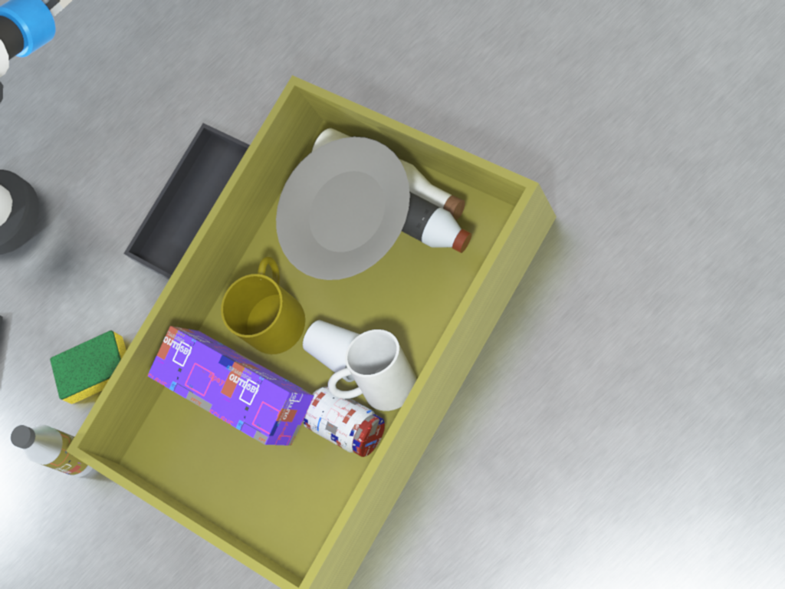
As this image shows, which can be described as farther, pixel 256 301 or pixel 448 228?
pixel 256 301

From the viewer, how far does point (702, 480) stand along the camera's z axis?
65.54 inches

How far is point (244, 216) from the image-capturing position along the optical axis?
6.278 feet

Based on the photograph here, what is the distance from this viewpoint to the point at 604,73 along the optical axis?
1875mm

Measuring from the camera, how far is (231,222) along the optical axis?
189.3cm

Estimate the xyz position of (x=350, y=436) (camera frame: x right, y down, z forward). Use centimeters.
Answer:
(-5.4, 18.5, 175.8)

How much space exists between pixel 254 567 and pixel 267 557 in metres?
0.118

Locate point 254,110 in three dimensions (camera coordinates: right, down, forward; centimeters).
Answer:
(-20.7, -27.7, 203.1)

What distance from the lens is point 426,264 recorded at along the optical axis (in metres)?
1.864

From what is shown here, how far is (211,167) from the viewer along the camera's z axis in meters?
2.019

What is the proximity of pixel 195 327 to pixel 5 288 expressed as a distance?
345mm

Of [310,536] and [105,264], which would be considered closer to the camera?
[310,536]

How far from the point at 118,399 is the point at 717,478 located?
798 millimetres

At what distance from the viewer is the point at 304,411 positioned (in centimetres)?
177.7

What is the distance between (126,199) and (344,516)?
665 millimetres

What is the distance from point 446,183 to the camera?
1.893 metres

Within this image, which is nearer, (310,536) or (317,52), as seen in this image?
(310,536)
